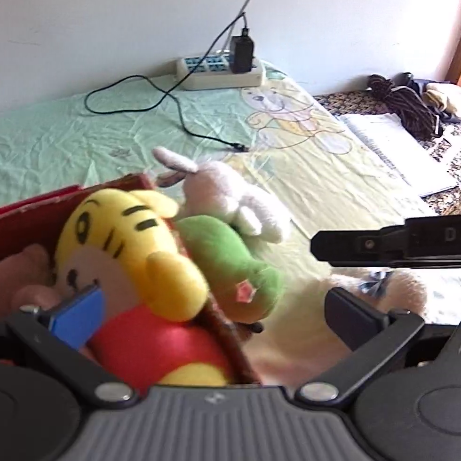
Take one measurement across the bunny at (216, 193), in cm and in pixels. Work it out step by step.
Physical span ≈ 15.6 cm
Endpoints: (159, 176), (290, 216)
Span in pixels = sqrt((290 - 159)^2 + (216 - 176)^2) = 137 px
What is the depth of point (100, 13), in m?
0.528
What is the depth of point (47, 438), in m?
0.041
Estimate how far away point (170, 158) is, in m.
0.350
